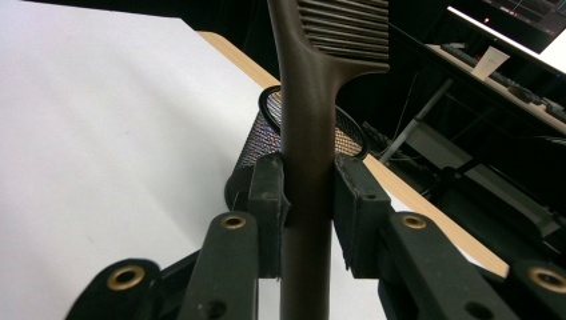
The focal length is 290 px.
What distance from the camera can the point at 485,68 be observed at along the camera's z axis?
104.3cm

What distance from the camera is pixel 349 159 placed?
3.98 inches

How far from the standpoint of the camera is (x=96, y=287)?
53 mm

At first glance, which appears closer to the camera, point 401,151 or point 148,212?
point 148,212

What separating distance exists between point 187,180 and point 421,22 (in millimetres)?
1427

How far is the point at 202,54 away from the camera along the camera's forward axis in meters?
0.446

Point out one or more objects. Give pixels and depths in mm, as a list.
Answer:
- dark brown comb [307,134]: 94 mm

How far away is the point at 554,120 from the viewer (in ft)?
3.076

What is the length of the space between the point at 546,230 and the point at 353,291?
155.6 cm

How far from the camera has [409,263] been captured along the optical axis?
0.058 meters

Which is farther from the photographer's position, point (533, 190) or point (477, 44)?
point (477, 44)

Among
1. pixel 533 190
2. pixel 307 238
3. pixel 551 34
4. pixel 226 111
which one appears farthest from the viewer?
pixel 551 34

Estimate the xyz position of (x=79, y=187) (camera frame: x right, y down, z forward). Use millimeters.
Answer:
(-144, 20, 204)

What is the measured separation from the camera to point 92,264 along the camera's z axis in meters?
0.172

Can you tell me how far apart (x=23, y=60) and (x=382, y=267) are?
35.9 cm

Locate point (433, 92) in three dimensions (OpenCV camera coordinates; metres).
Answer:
(0.823, -0.365, 1.574)

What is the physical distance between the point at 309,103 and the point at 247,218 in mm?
43

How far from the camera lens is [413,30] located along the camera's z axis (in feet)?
4.387
